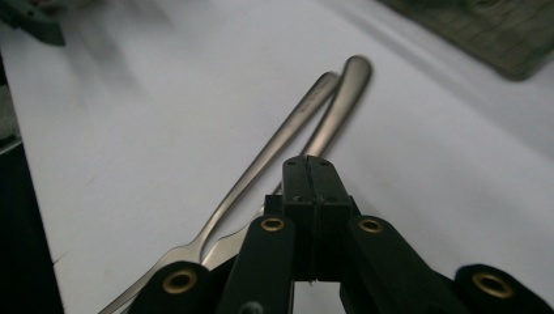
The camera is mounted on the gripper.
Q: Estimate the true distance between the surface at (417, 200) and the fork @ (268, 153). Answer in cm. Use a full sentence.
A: The Euclidean distance from the surface at (417, 200) to the fork @ (268, 153) measures 7.9 cm.
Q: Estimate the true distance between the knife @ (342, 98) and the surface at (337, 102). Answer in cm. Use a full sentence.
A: The Euclidean distance from the knife @ (342, 98) to the surface at (337, 102) measures 0.4 cm.
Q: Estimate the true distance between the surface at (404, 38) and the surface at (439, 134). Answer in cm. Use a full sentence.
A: The Euclidean distance from the surface at (404, 38) to the surface at (439, 134) measures 7.6 cm.
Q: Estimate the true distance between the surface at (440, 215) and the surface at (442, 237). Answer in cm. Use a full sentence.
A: The Euclidean distance from the surface at (440, 215) to the surface at (442, 237) measures 1.0 cm.
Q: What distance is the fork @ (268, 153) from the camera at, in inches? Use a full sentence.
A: The estimated depth of the fork @ (268, 153) from the camera is 6.3 in.
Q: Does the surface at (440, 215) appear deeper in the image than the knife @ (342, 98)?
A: No.
